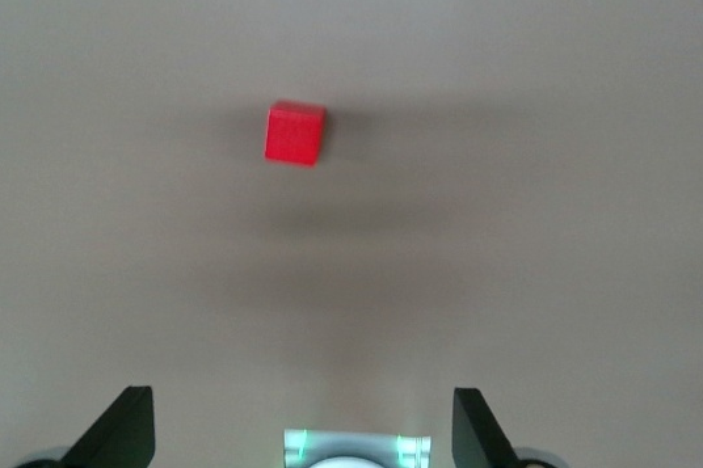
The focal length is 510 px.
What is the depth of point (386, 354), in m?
0.60
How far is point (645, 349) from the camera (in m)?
0.58
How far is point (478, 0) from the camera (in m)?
0.46
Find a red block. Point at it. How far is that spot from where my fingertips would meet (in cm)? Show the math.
Where the fingertips would meet: pixel (305, 399), depth ≈ 16.4 cm
Red block: pixel (297, 123), depth ≈ 45.6 cm
Ahead = object depth − fingertip depth = 45.6 − 16.4 = 29.2 cm
Right of the fingertips ≈ -2.6 cm
Down from the fingertips ≈ -13.7 cm
Distance = √(ahead² + right² + down²) = √(29.2² + (-2.6)² + (-13.7)²) = 32.4 cm
